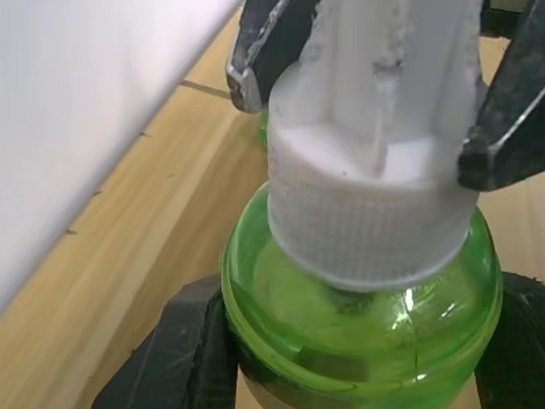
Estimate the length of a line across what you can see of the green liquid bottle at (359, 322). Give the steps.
Actual span ~ 3.6 cm
Edge pixels: (225, 306), (490, 339)
Span in pixels = sqrt((490 - 225)**2 + (339 - 306)**2) = 267 px
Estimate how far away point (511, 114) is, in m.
0.058
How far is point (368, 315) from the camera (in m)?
0.065
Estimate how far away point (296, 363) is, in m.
0.068
